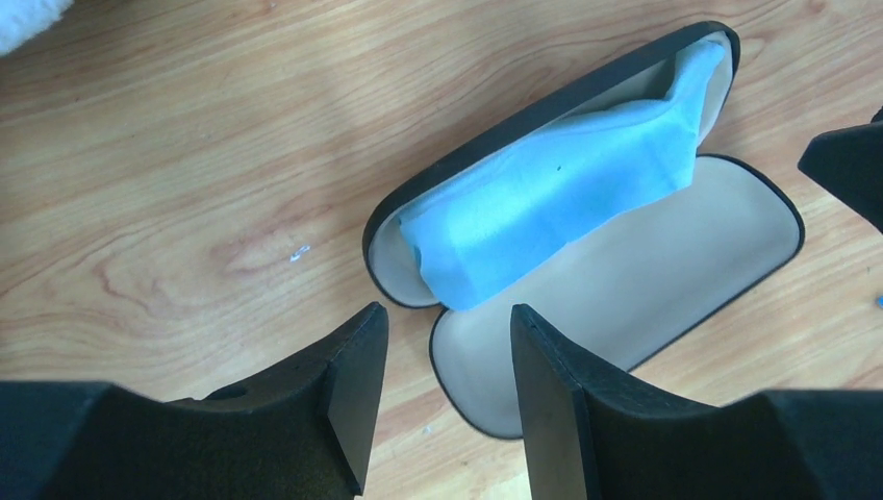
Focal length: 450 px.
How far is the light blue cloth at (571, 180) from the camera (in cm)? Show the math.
True size ≈ 12.6 cm
Endpoints: (419, 267), (702, 106)
Apparent size = √((702 - 419)² + (267 - 106)²) = 326 px
Depth = focal length · true size / apparent size = 450 · 12.6 / 326 = 17.4 cm
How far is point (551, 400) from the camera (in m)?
0.09
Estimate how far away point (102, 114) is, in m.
0.16
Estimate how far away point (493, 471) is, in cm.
21.5
